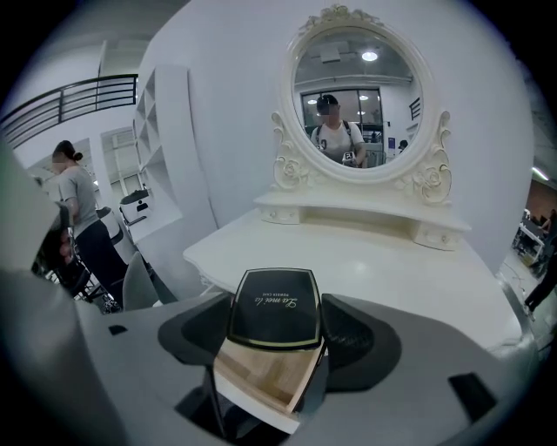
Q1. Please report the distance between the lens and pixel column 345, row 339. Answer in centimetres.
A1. 5.5 centimetres

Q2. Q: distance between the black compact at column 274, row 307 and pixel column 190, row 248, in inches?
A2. 17.8 inches

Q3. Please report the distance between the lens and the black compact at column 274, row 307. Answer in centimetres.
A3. 8.4 centimetres

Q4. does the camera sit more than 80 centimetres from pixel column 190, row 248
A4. no

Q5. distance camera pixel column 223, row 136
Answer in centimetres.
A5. 63.1 centimetres

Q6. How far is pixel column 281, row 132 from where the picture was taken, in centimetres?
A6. 43.9 centimetres

